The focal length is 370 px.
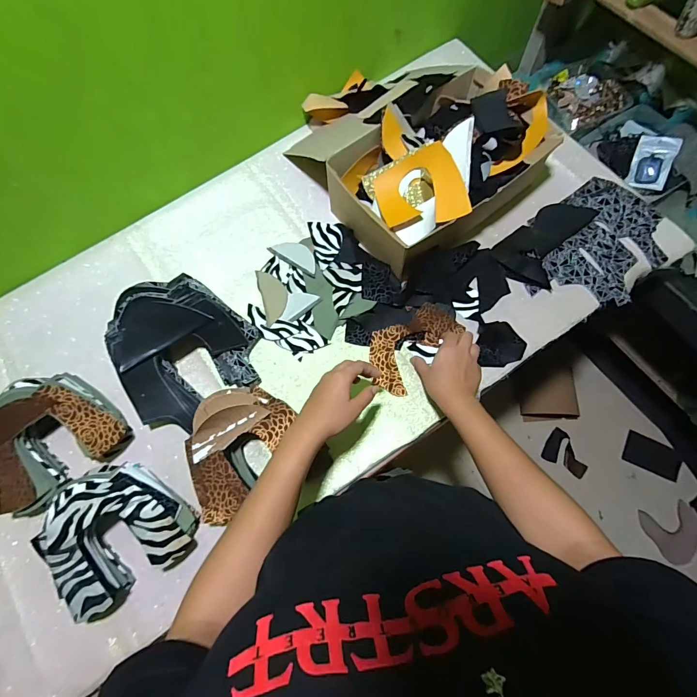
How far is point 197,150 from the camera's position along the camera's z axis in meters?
0.674

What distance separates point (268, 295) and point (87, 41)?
39.7 cm

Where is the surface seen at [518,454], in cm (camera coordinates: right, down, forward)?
(18.8, 11.8, 41.4)

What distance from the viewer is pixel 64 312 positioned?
0.631m

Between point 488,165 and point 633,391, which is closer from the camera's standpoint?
point 488,165

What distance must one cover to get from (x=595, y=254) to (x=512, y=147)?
0.737 feet

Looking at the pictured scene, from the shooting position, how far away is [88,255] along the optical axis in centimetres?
65.6

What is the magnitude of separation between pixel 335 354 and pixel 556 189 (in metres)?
0.483

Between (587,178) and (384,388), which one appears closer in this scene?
(384,388)

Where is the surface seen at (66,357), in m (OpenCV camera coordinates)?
(-0.468, 0.016, 0.621)

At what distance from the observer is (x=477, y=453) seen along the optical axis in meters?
0.432

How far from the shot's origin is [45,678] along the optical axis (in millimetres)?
472

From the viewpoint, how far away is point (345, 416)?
1.435ft

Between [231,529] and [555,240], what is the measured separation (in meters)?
0.641

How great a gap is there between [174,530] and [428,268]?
51.8 cm

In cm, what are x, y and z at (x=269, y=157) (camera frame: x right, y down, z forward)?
(-15.1, -36.4, 71.4)

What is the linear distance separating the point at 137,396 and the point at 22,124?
38.4 cm

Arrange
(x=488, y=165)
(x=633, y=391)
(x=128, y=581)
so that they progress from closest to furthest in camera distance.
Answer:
(x=128, y=581) < (x=488, y=165) < (x=633, y=391)

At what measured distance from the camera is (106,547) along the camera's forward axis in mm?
510

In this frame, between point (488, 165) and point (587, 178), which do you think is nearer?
point (488, 165)

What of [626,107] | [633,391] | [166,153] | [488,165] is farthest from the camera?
[633,391]

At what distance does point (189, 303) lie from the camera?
21.39 inches

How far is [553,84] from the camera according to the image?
80.7cm
